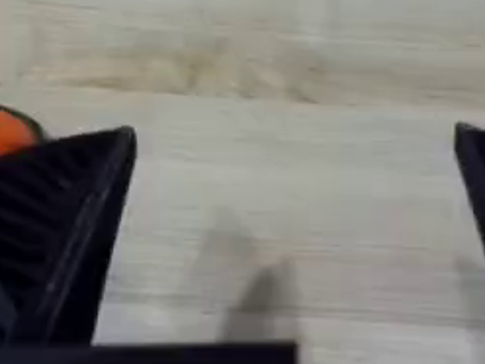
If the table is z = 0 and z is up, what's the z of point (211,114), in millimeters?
0 mm
